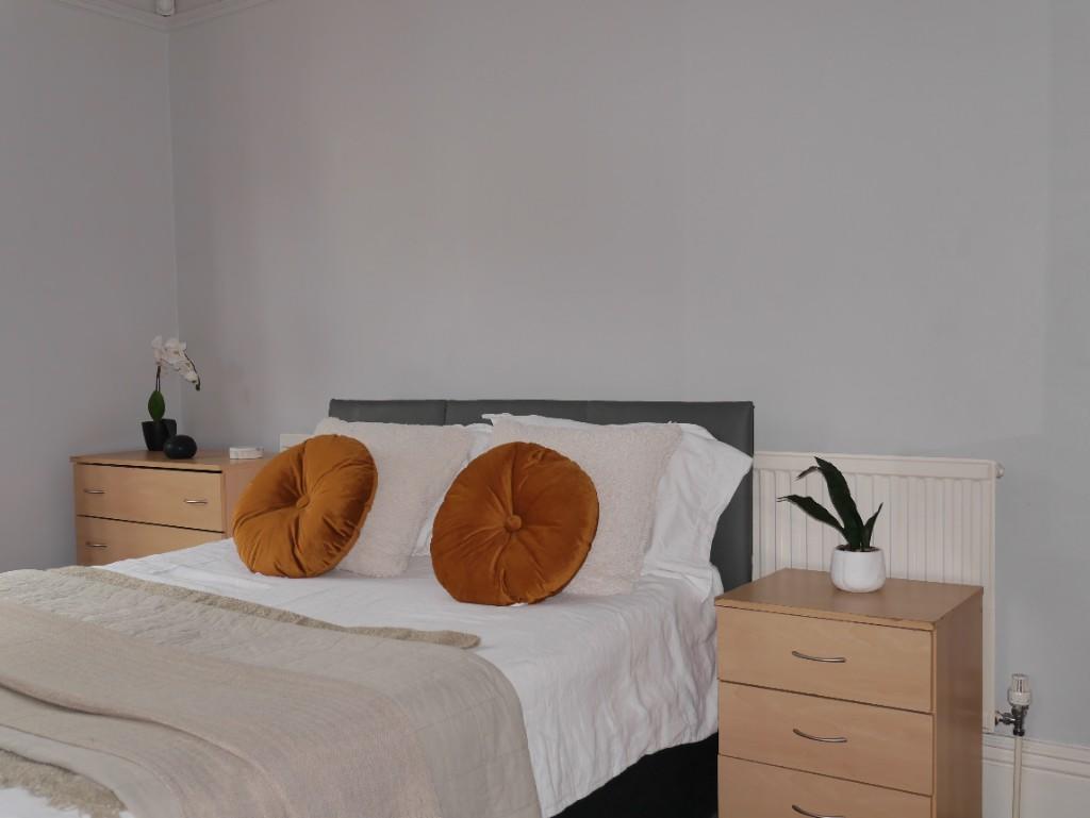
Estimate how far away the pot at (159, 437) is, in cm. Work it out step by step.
Opposite edges: (142, 433), (177, 433)
Actual size ≈ 11.8 cm
Size in pixels = 177 - 142 = 35 px
Focal length ≈ 1200 px
Depth = focal length × actual size / size in pixels = 1200 × 11.8 / 35 = 404.6 cm
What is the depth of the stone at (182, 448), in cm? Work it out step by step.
Opposite edges: (163, 447), (197, 447)
Actual size ≈ 10.6 cm
Size in pixels = 197 - 163 = 34 px
Depth = focal length × actual size / size in pixels = 1200 × 10.6 / 34 = 374.1 cm
